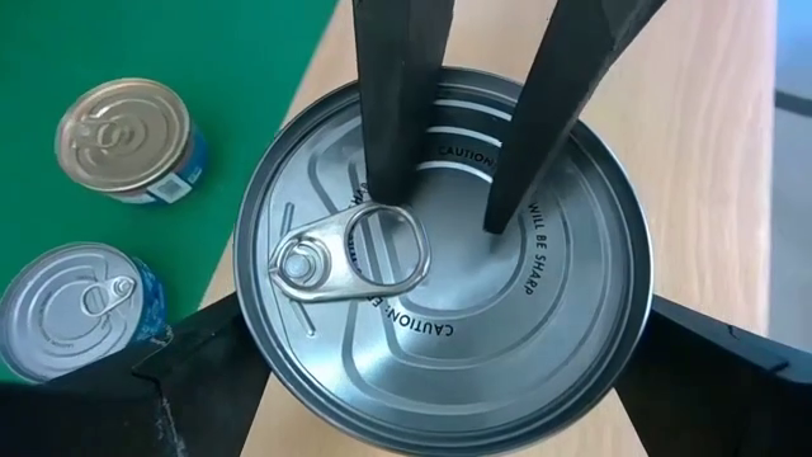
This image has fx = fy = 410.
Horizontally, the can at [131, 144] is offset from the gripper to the left.
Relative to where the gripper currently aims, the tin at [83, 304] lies 21 centimeters left and 8 centimeters down.
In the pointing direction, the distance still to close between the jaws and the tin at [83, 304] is 12 centimeters.
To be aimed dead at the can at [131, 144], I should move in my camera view up.
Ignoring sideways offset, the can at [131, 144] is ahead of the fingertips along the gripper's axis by 18 centimeters.
